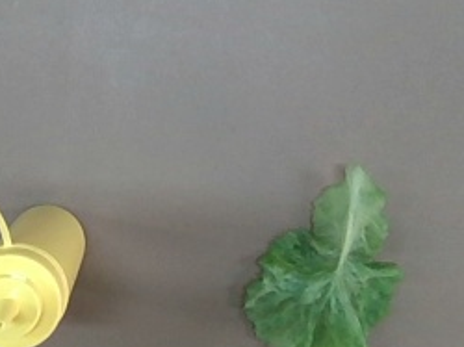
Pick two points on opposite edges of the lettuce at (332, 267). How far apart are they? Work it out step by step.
Physical size ≈ 10.6 cm
Edge pixels: (276, 240), (393, 296)
Size in the image = √((393 - 276)² + (296 - 240)²) = 130 px
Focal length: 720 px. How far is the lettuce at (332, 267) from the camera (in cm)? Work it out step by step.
Depth = focal length · physical size / size in the image = 720 · 10.6 / 130 = 58.7 cm
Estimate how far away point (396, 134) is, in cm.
58.5
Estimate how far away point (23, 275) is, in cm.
42.7
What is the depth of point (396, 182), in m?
0.589
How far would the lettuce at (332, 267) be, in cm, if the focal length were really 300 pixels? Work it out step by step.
Depth = focal length · physical size / size in the image = 300 · 10.6 / 130 = 24.5 cm
